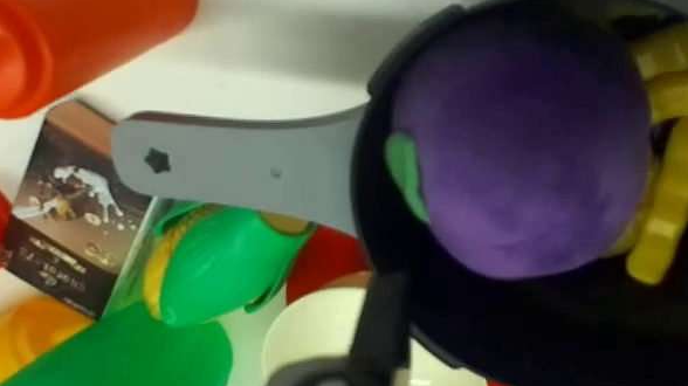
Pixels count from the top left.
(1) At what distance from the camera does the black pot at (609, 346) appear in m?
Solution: 0.240 m.
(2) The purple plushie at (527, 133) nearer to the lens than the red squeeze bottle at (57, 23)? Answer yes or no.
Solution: Yes.
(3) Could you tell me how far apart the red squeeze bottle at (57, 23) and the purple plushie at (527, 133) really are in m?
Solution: 0.125 m.
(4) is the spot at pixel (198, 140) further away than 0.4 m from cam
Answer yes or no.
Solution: No.
